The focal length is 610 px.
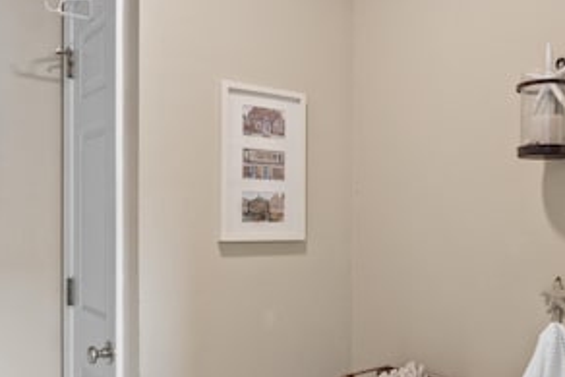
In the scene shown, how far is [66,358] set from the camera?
2419 mm

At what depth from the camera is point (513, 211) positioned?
156 cm

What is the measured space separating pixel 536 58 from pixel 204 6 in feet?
3.18

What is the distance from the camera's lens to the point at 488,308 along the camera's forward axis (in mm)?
1616

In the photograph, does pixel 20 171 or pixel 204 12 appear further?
pixel 20 171

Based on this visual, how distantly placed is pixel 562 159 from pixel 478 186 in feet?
0.94

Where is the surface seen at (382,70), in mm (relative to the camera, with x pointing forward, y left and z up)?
(2059, -342, 392)

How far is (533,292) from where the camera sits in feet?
4.90

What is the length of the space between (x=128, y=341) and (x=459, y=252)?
0.99 m

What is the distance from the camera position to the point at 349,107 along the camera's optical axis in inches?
86.1

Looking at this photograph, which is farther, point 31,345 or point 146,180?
point 31,345

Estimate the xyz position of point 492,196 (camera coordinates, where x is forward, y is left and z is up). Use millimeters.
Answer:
(1623, -582, -20)

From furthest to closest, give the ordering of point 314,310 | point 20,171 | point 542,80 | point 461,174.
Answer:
point 20,171 > point 314,310 > point 461,174 > point 542,80

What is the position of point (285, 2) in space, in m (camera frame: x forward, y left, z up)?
(2.07, -0.02, 0.59)

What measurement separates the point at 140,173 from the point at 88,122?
0.58 metres

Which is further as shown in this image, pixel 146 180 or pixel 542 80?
pixel 146 180

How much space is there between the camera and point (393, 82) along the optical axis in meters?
2.00

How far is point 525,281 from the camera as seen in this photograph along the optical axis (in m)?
1.52

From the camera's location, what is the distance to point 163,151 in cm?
182

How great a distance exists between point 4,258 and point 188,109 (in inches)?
39.3

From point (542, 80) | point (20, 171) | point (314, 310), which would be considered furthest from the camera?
point (20, 171)

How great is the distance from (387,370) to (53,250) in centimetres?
134

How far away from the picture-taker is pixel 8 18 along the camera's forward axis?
2.45m
